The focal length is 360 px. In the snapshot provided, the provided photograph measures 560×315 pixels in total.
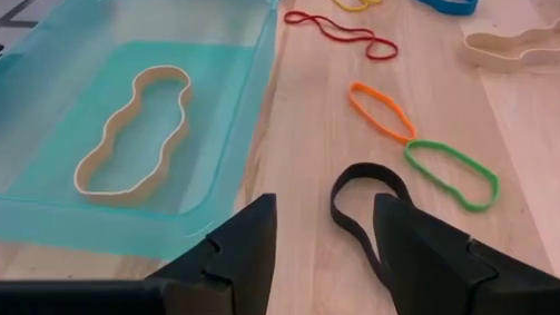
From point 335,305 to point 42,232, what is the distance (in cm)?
17.4

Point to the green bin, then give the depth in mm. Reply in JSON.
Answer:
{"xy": [98, 109], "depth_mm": 317}

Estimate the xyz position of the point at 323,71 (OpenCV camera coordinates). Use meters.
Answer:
(0.041, -0.082, 0.341)

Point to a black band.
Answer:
(372, 210)

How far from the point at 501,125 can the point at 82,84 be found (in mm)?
369

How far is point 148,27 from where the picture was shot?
0.374m

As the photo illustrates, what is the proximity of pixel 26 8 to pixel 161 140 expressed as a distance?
8.201 ft

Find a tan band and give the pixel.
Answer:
[131,127]

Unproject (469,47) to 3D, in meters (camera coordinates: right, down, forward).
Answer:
(0.185, -0.108, 0.344)

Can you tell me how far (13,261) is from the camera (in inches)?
9.04

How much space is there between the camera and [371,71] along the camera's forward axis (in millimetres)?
338

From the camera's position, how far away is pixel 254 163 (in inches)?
10.75

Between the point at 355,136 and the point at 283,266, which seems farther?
the point at 355,136

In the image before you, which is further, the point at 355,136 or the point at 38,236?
the point at 355,136

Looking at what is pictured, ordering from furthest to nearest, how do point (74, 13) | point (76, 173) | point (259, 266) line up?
point (74, 13), point (76, 173), point (259, 266)

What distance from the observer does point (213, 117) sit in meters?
0.306

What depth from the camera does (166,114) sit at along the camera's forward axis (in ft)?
1.009

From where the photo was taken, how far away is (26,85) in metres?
0.281

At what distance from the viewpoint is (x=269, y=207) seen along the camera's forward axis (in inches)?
3.71
